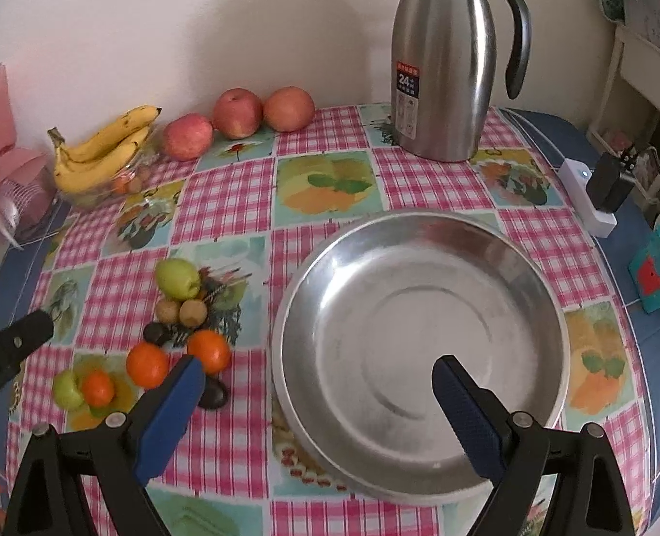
> What's the camera's distance to the steel dish at pixel (419, 350), in centimetres? A rough figure will do. Say it as you would aloud.
twenty-two centimetres
> Work out how far the spot at pixel (371, 32) is from the camera's viewpoint. In centimetres, please. A rough figure will do. Say it as you would aloud.
thirty-three centimetres
> Distance of the spot at pixel (371, 32) relative to the steel dish at pixel (419, 350), in centimetres? A rough figure will do. Say it as you would aloud.
forty-three centimetres
> depth check: the spot at pixel (229, 176) beyond the spot at pixel (148, 280)?
yes
